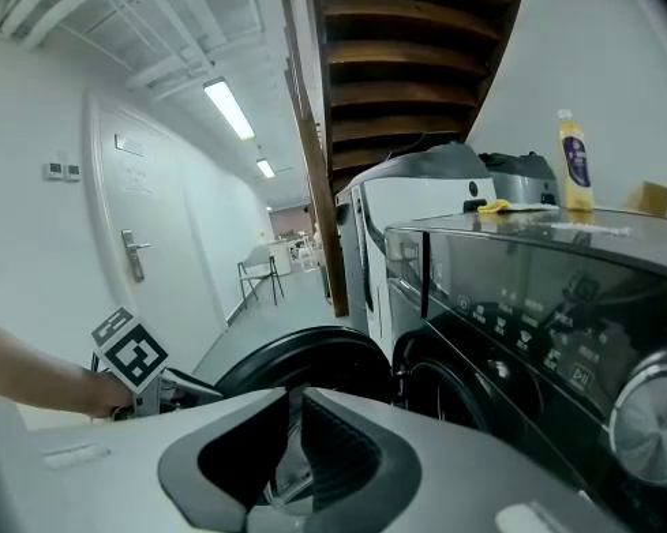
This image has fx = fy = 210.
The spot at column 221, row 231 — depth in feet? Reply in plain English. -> It's about 8.0 ft away.
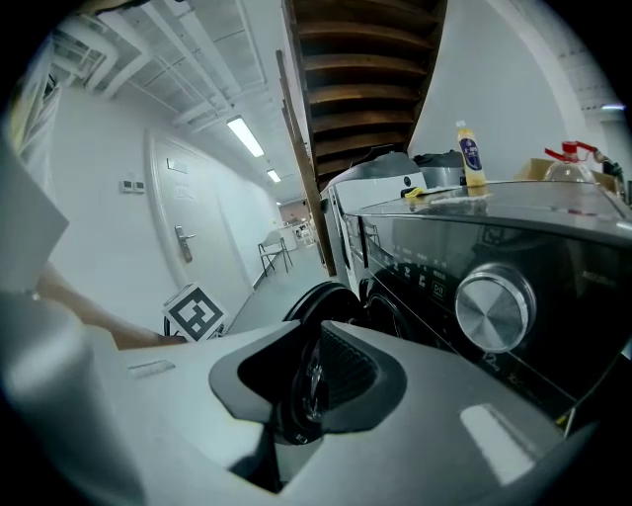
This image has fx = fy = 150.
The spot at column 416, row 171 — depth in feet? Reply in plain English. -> It's about 2.2 ft away.
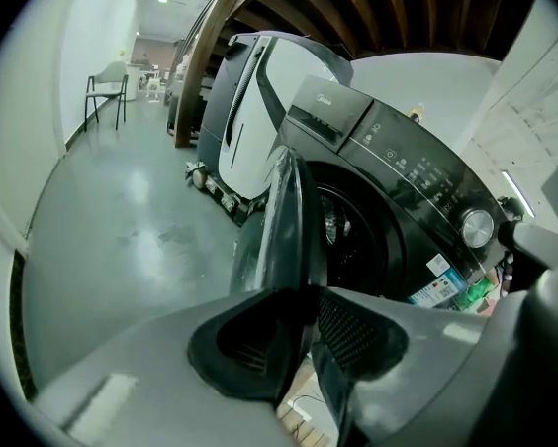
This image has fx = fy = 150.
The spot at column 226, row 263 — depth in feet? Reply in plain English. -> It's about 2.6 ft away.
